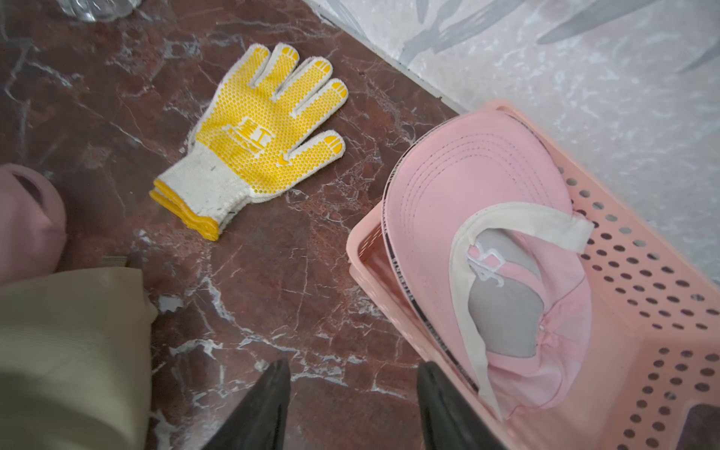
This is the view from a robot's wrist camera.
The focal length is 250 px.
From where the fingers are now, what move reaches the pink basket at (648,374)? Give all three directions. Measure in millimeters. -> 286 mm to the right, 139 mm down, 99 mm forward
